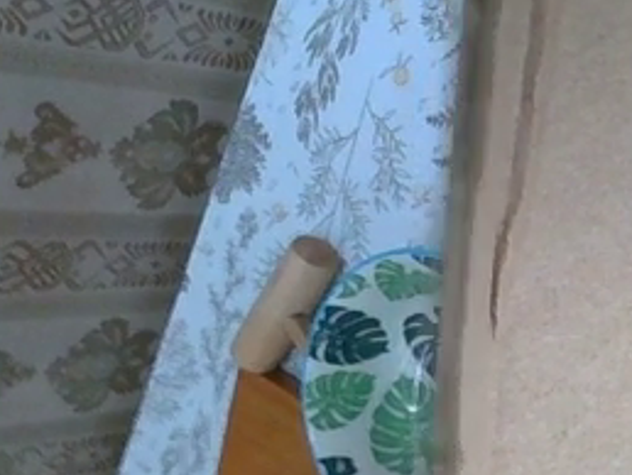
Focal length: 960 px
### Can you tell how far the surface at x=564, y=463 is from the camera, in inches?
about 5.0 inches

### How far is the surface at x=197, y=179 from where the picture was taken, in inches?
about 22.4 inches

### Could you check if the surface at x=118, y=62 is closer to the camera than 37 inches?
yep

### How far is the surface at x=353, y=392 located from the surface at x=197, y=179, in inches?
about 7.8 inches

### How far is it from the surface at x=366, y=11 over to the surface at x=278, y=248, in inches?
about 5.3 inches

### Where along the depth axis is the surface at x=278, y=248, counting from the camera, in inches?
about 20.3 inches

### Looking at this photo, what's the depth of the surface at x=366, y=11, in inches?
about 18.3 inches

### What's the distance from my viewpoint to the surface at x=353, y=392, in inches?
about 16.6 inches

